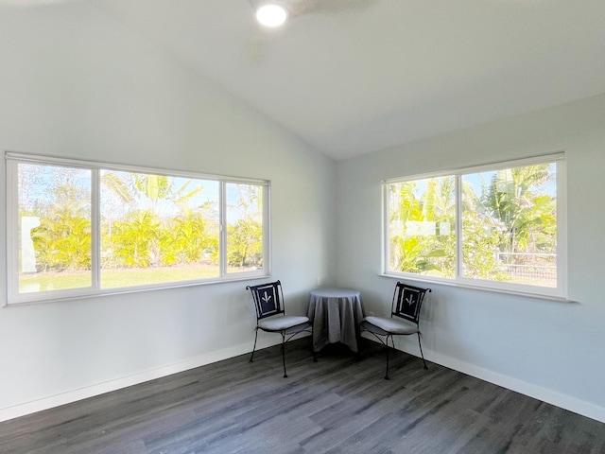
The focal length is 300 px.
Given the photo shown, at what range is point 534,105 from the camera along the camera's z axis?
2529 mm

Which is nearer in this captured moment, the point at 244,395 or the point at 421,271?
the point at 244,395

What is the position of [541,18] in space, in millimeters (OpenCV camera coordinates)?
(1473, -1287, 1875)

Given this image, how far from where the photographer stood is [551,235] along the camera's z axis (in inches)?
101

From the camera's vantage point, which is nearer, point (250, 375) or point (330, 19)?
point (330, 19)

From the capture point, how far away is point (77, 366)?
2578 millimetres

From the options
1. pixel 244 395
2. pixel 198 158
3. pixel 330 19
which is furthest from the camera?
pixel 198 158

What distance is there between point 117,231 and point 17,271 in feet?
2.47

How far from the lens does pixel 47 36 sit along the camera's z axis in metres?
2.46

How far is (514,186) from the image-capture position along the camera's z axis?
9.11ft

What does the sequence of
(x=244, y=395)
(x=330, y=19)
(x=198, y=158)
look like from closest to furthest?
(x=330, y=19)
(x=244, y=395)
(x=198, y=158)

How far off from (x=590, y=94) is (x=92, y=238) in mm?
4212

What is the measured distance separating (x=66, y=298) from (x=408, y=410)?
296cm

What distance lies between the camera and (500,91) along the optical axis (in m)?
2.48

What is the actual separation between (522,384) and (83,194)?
4.17 m

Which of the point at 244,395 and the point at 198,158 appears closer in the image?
the point at 244,395

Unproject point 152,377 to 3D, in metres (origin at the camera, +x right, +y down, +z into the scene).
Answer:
(-1.45, 1.46, 2.93)

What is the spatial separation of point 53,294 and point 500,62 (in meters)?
3.96

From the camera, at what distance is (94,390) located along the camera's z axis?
263 centimetres

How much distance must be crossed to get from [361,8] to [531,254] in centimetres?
244

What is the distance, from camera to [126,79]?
110 inches

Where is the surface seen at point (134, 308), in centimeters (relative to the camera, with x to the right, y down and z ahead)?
(-158, 77, 286)

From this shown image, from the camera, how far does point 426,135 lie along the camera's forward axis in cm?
330
